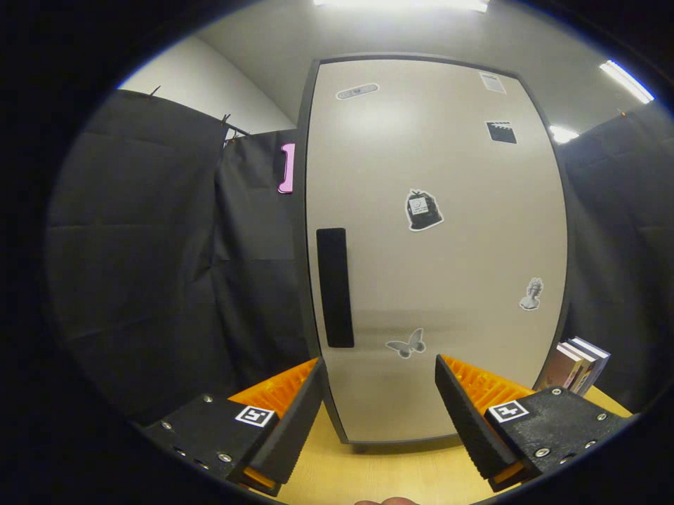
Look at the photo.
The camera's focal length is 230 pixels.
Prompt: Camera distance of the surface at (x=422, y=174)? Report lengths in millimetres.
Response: 240 millimeters.

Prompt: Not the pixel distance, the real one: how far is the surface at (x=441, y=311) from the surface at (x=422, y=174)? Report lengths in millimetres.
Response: 190 millimeters.

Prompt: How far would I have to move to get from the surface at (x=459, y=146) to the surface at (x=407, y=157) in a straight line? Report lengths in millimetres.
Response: 70 millimeters.

